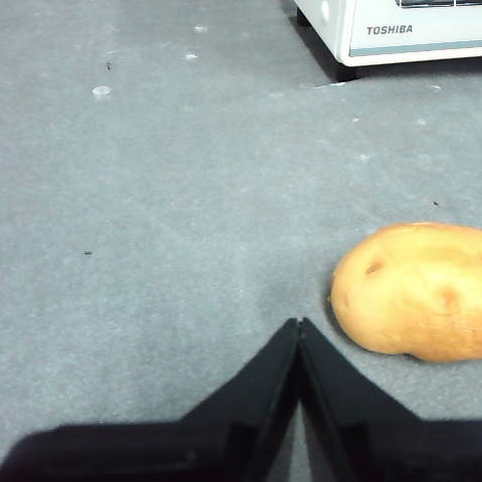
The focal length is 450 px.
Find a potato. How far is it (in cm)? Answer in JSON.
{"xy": [439, 291], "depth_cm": 18.8}
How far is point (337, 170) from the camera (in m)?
0.328
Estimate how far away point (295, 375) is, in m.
0.111
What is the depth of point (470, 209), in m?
0.303
